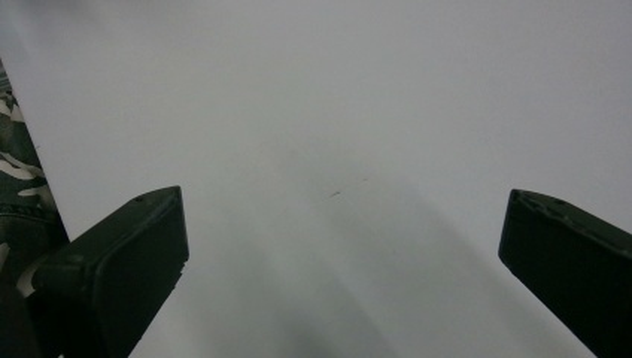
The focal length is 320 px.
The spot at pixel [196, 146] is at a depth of 18.8 centimeters.
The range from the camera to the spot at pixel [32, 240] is 15.5 centimeters.
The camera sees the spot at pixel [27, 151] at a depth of 18.0 centimeters.
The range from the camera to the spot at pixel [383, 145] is 19.6 centimeters.
